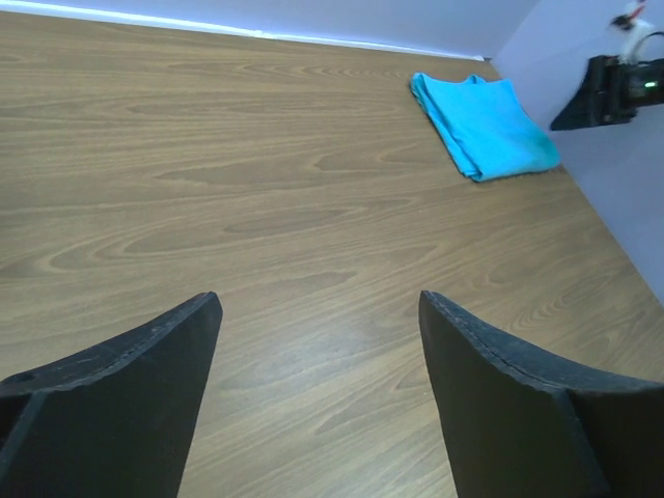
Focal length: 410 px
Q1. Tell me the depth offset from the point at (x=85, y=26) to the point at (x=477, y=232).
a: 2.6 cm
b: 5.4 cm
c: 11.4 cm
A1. c: 11.4 cm

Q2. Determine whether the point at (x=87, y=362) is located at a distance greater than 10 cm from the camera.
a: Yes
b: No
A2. b: No

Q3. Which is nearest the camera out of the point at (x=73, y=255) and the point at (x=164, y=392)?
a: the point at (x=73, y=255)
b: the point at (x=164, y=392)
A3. b: the point at (x=164, y=392)

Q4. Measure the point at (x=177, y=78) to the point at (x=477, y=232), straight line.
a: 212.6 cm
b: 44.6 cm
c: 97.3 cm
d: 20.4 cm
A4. b: 44.6 cm

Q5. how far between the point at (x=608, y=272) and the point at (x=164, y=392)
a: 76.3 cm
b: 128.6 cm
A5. a: 76.3 cm

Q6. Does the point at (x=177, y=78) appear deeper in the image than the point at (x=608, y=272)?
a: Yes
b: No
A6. b: No

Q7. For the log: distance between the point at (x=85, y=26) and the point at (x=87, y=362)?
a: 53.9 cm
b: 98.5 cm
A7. a: 53.9 cm

